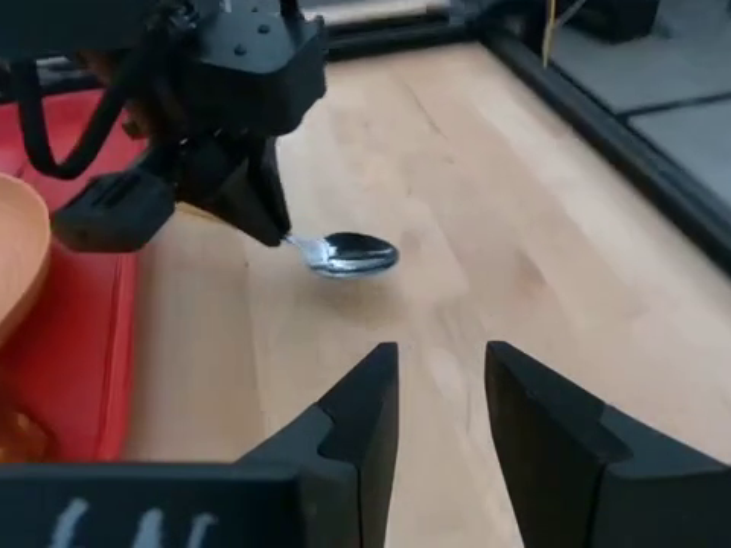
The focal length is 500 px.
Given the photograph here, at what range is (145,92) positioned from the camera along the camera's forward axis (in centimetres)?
21.0

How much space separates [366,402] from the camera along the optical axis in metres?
0.07

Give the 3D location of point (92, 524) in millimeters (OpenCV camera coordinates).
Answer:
(-20, 18, 37)

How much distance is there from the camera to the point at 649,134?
1.87 meters

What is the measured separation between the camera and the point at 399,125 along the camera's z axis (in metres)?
0.45

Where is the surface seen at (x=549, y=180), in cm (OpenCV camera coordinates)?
(14.3, -7.3, 37.4)

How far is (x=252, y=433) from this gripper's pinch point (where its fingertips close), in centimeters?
17.2

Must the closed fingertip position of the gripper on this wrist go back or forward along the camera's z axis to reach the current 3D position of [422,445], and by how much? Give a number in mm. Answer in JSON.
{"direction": "forward", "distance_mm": 130}

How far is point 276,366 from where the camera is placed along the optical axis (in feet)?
0.91

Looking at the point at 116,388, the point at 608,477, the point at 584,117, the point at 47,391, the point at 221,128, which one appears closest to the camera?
the point at 608,477

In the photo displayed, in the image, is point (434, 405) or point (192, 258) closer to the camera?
point (434, 405)

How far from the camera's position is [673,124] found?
6.253 ft

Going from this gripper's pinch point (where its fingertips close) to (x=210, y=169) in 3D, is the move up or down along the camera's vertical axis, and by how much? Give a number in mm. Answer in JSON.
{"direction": "up", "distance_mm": 70}

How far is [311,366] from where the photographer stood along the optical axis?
0.28 meters

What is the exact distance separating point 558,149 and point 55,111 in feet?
1.52

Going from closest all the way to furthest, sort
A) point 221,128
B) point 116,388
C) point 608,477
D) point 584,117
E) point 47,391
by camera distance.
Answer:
point 608,477
point 221,128
point 116,388
point 47,391
point 584,117

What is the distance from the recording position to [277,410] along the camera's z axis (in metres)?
0.26

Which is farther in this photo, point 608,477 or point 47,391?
point 47,391

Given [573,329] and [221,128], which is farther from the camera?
[573,329]

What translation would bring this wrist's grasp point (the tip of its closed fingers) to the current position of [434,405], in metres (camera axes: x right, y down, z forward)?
(0.020, 0.049, 0.144)

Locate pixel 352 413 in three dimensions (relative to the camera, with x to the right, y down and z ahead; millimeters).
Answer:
(-2, 20, 70)

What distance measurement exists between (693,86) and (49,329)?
2.59 meters

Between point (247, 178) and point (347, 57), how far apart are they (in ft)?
1.14

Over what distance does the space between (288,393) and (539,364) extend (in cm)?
19.6

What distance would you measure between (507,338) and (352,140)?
24.1 centimetres

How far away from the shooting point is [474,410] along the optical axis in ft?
0.81

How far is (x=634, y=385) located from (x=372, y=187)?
0.23 meters
